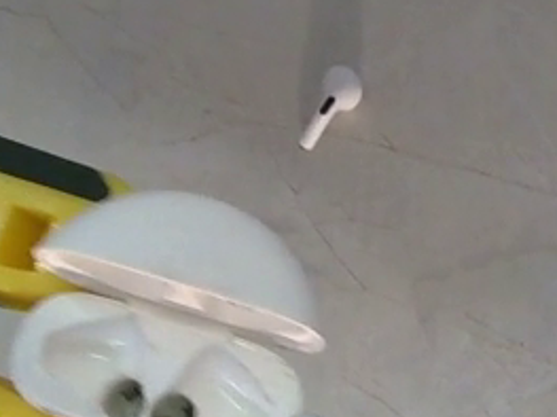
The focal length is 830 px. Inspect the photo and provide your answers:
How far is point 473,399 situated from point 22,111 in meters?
0.22

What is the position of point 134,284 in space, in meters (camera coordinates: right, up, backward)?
(-0.023, -0.012, -0.133)

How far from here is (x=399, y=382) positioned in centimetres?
28.7

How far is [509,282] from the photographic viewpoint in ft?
0.91

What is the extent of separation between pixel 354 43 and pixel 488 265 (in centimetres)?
9.5

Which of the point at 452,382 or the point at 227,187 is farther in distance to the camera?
the point at 227,187

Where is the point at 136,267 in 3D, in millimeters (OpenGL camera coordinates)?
(-22, -9, -128)

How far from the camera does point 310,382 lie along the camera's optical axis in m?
0.30

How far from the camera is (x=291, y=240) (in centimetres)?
30.8

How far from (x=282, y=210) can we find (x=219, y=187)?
1.11 inches

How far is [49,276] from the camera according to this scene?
0.466ft

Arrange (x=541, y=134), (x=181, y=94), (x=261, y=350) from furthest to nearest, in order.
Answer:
(x=181, y=94), (x=541, y=134), (x=261, y=350)

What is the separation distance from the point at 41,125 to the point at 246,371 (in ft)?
0.81

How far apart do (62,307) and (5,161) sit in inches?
1.11

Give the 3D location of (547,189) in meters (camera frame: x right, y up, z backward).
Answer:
(0.090, 0.006, -0.276)

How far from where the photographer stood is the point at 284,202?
0.31 meters

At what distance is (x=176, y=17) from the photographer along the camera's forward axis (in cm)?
33.7

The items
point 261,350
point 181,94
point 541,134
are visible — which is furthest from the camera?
point 181,94

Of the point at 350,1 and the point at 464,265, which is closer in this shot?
the point at 464,265

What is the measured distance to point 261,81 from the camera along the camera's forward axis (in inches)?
12.60

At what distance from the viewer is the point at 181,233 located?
0.13 meters

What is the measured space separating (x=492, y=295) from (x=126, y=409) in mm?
173
